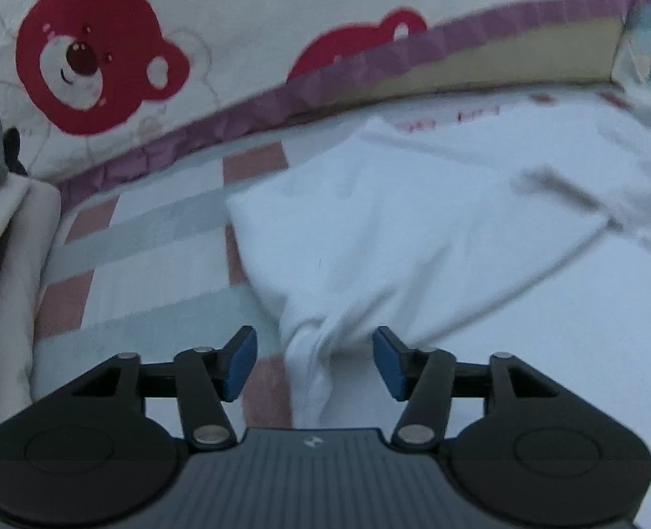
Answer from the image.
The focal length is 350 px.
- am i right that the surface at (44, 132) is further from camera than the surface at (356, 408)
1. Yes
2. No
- 1. Yes
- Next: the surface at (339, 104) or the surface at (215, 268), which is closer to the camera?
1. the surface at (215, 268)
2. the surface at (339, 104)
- 1. the surface at (215, 268)
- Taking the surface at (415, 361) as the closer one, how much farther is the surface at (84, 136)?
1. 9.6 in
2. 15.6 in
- 1. 9.6 in
